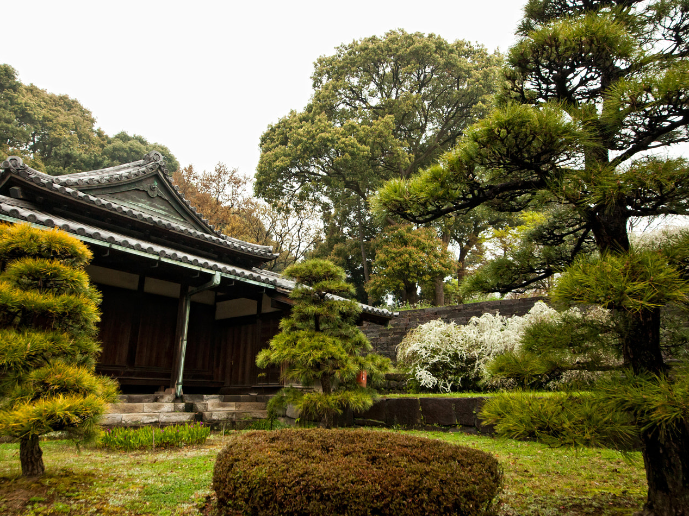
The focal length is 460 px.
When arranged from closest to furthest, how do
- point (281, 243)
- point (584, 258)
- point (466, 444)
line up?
point (584, 258)
point (466, 444)
point (281, 243)

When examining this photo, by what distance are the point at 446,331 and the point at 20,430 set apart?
28.7 feet

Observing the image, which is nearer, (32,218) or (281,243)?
(32,218)

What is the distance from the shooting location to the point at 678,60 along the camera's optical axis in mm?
3346

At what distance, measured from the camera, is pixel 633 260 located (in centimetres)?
255

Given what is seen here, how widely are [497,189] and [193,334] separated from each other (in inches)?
313

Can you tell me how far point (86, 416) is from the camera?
3484mm

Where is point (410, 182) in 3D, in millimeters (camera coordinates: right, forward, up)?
(505, 3587, 584)

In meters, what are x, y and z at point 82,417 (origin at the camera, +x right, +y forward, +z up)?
(-2.05, 3.49, -1.25)

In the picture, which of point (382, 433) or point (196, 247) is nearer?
point (382, 433)

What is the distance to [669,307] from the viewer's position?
3.74 metres

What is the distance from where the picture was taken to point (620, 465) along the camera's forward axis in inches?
194

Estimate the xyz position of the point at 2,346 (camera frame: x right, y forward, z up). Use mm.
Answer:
(-2634, 3426, -682)

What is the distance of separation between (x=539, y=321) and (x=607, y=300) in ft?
3.13

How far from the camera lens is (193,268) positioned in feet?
25.3

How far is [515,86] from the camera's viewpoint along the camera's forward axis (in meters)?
3.72

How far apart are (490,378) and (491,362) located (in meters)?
0.77

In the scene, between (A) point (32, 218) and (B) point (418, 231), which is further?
(B) point (418, 231)

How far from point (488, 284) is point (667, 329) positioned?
50.1 inches

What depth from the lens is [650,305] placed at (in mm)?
2355

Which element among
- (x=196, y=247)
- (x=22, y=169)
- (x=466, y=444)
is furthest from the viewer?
(x=196, y=247)

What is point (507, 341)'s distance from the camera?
30.9 feet

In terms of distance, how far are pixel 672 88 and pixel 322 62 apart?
72.0 ft
